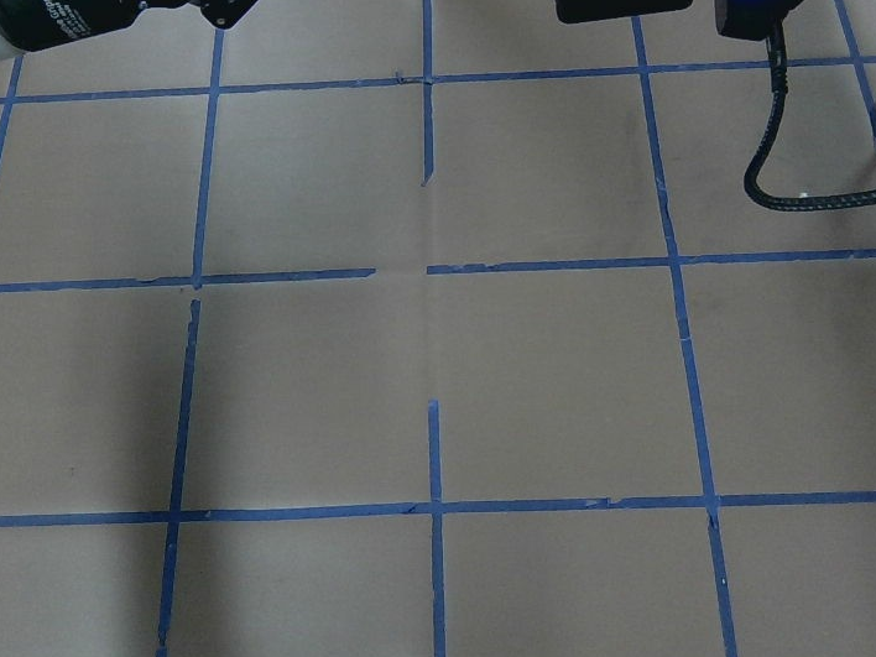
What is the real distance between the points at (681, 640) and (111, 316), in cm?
61.7
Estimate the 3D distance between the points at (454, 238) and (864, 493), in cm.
44.7
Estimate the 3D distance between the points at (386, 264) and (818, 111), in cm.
49.9
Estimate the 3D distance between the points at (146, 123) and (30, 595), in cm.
51.0
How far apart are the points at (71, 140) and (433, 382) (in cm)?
50.3
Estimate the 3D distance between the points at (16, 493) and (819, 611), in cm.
72.5
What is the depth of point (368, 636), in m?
0.741
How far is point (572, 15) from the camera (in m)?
0.379
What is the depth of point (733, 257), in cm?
87.0
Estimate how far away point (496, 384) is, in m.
0.830
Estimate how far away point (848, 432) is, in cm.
79.7
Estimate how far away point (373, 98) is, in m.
0.980
